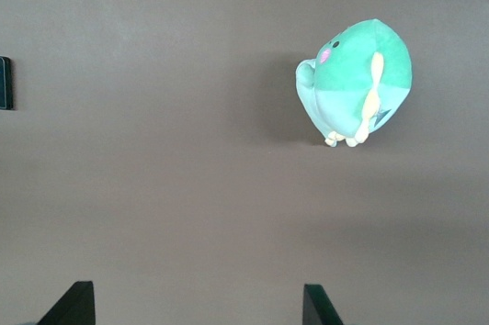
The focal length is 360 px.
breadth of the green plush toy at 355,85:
0.107 metres
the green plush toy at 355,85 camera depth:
0.370 metres
